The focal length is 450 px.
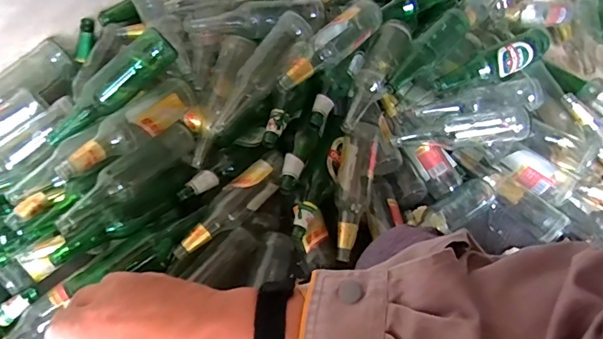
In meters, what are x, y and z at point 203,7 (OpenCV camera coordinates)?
(-0.191, -0.319, 0.888)

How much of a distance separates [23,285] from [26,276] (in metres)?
0.016

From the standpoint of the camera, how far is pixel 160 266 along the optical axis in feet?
2.826

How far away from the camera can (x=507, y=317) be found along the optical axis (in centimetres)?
28.2

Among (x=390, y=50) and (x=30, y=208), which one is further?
(x=390, y=50)

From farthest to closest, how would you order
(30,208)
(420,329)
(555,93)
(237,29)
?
(555,93) → (237,29) → (30,208) → (420,329)

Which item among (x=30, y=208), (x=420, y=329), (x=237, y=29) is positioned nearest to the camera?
(x=420, y=329)

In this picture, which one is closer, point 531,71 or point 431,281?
point 431,281

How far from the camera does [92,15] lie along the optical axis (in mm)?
976

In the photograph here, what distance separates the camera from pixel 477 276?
0.297 m

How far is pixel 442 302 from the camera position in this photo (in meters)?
0.282

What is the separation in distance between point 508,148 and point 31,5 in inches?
37.62

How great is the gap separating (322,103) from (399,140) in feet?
0.585

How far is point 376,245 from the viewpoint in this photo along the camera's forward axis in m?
0.420

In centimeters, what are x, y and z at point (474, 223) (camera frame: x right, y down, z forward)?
(35.7, 11.0, 91.9)

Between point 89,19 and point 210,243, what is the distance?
54.5 centimetres

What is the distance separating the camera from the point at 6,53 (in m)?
0.881

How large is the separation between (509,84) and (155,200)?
758 millimetres

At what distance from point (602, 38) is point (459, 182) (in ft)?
2.387

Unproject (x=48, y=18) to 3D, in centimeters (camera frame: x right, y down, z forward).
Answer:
(-49.4, -29.7, 89.9)

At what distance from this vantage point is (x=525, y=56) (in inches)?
35.93

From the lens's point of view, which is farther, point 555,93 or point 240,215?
point 555,93

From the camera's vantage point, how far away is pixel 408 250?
32.9cm
